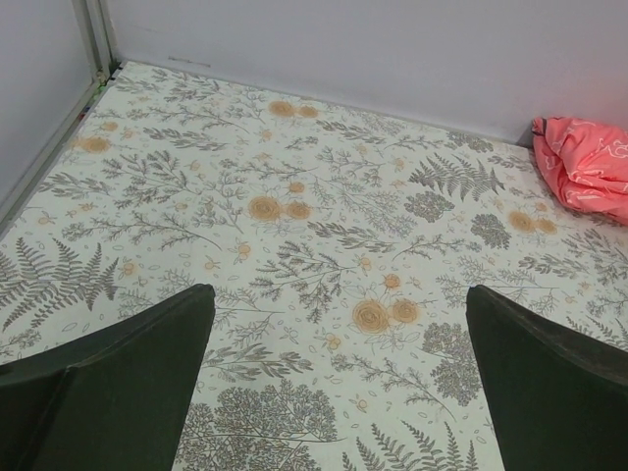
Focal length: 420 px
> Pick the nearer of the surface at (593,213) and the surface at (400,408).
the surface at (400,408)
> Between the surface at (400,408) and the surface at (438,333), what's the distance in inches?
approximately 4 inches
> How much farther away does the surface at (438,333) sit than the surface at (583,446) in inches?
approximately 15 inches
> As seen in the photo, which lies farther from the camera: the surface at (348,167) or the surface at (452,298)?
the surface at (348,167)
